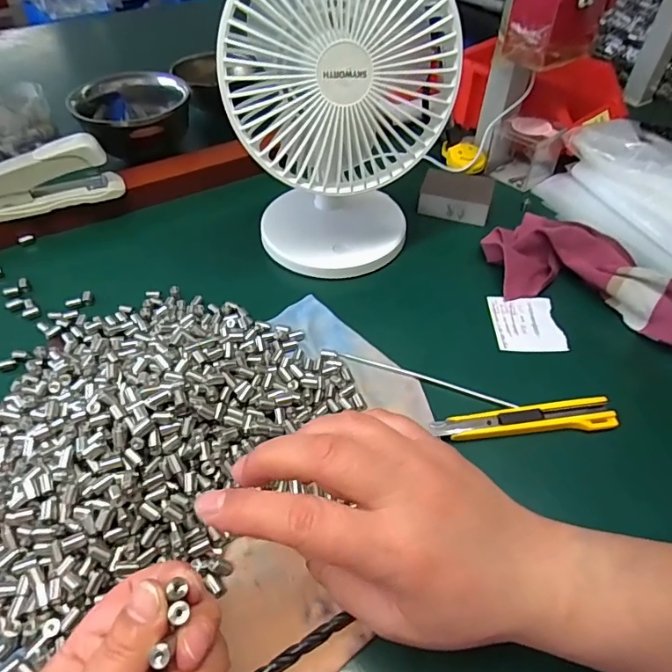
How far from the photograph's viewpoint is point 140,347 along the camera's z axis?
36.4cm

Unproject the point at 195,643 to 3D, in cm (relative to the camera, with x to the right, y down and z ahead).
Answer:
(-5.1, 11.1, 18.0)

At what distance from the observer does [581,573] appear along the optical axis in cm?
20.7

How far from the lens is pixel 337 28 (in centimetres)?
35.9

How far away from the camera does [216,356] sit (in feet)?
1.119

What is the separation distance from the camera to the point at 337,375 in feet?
1.182

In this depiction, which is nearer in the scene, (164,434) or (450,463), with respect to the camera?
(450,463)

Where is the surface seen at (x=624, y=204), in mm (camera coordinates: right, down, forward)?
(280, -128, 483)

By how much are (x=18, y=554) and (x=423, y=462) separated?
22.8 cm

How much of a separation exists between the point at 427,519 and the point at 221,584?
5.52 inches

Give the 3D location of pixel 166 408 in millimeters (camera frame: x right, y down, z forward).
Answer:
(-100, 43, 294)

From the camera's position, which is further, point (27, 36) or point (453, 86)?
point (27, 36)

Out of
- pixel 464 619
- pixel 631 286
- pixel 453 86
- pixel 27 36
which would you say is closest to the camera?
pixel 464 619

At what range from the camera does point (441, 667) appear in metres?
0.243

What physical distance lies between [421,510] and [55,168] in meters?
0.445

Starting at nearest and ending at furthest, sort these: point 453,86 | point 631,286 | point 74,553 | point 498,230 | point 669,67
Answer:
point 74,553, point 453,86, point 631,286, point 498,230, point 669,67

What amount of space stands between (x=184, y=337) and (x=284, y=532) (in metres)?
0.218

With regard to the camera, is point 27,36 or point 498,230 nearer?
point 498,230

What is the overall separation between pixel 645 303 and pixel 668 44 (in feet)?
1.630

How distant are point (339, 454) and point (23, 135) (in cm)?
48.4

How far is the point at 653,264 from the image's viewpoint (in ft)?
1.539

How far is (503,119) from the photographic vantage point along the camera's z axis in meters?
0.536

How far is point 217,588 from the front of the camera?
265 millimetres
